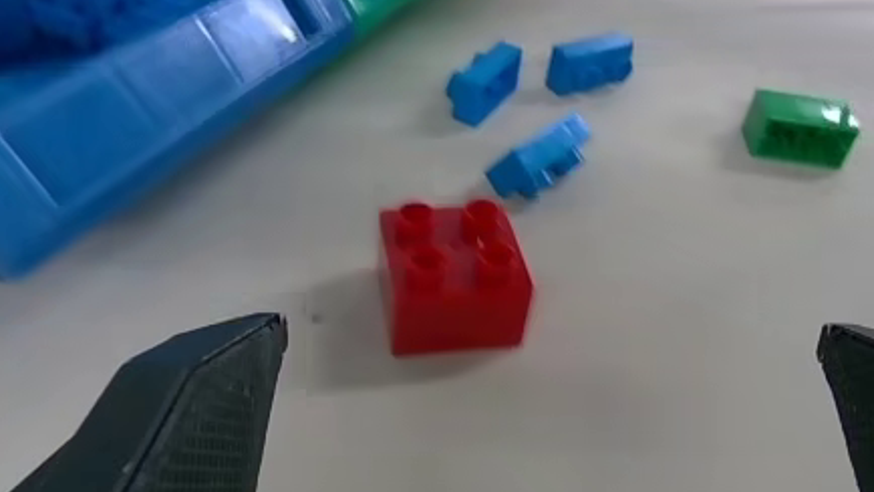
If someone viewed this photo upside down, would the red block located at (452, 271) look higher than the green block located at (802, 130) to them?
yes
After a horizontal flip of the picture, which one should I tell a viewer is the leftmost, the green block located at (802, 130) or the red block located at (452, 271)?
the green block
Viewing this image upside down (turned, not mirrored), which side of the blue block located at (484, 85) is the green block located at (802, 130) on, right or left?
left
